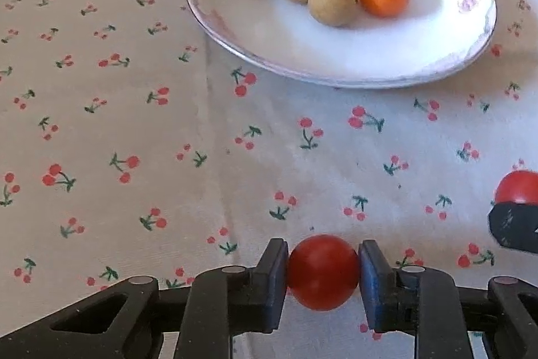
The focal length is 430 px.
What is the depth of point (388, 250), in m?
0.189
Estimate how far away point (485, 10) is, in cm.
23.3
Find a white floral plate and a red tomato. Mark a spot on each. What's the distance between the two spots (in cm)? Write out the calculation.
White floral plate: pixel (446, 24), depth ≈ 25.0 cm
Red tomato: pixel (322, 272), depth ≈ 13.9 cm
Gap in the image plane ≈ 14.1 cm
Depth gap = 25.0 − 13.9 = 11.1 cm
Straight-line distance = √(gap in the image plane² + depth gap²) = √(14.1² + 11.1²) = 17.9 cm
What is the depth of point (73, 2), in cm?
24.6
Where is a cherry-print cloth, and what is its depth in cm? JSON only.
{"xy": [65, 138], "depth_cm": 19.3}
